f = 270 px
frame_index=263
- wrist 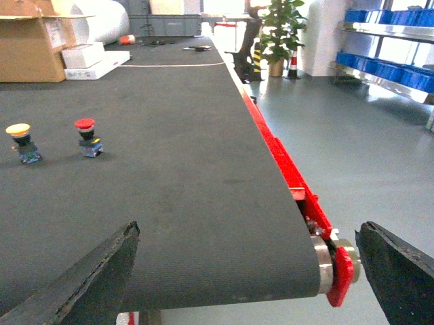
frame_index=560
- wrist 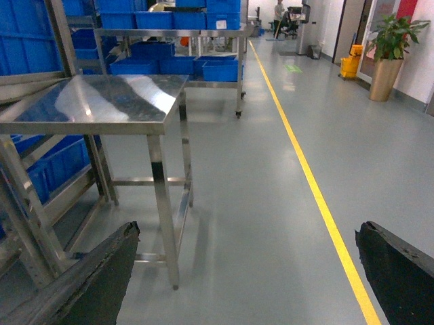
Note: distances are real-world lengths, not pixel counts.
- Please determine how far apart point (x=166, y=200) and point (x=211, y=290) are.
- distance from point (x=166, y=200) to point (x=211, y=290) is roughly 53.2 centimeters
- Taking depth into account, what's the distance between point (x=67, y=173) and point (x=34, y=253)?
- The estimated distance from point (x=34, y=253) to point (x=67, y=173) is 53.1 centimeters.
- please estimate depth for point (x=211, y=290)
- The camera's distance to point (x=211, y=290) comes out to 120.7 centimeters.
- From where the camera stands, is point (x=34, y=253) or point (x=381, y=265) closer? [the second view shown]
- When point (x=34, y=253) and point (x=381, y=265) are compared by distance to the camera, the closer is point (x=381, y=265).
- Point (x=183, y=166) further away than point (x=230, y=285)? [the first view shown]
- yes
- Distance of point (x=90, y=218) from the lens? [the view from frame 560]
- Seen from the camera, point (x=90, y=218) lies at a depth of 151.5 centimeters.
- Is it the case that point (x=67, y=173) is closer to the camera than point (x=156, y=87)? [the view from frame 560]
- no
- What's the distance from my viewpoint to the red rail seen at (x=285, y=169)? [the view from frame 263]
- The red rail seen at (x=285, y=169) appears at a camera distance of 57.0 centimeters.
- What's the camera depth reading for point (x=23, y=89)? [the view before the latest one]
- The photo places point (x=23, y=89) at a depth of 108.1 centimeters.
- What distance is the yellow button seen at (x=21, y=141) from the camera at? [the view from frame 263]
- The estimated depth of the yellow button seen at (x=21, y=141) from the camera is 54.6 centimeters.
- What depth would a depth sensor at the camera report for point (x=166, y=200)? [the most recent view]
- Point (x=166, y=200) is at a depth of 93.3 centimeters.
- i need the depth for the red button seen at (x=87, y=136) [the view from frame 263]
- The photo places the red button seen at (x=87, y=136) at a depth of 57.5 centimeters.
